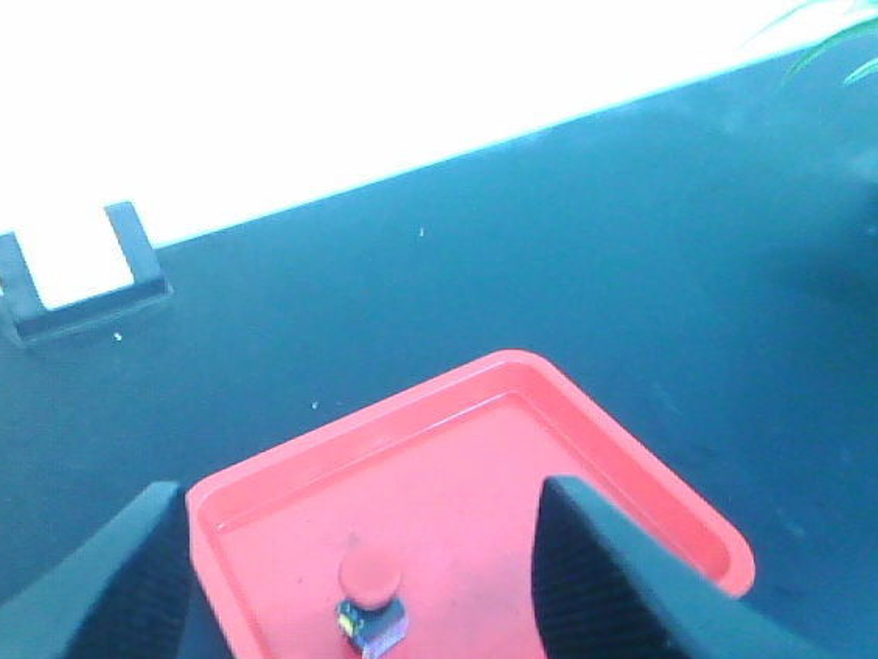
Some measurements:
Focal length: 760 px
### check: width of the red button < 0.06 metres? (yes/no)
Yes.

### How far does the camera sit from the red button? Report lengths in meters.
Roughly 0.447 metres.

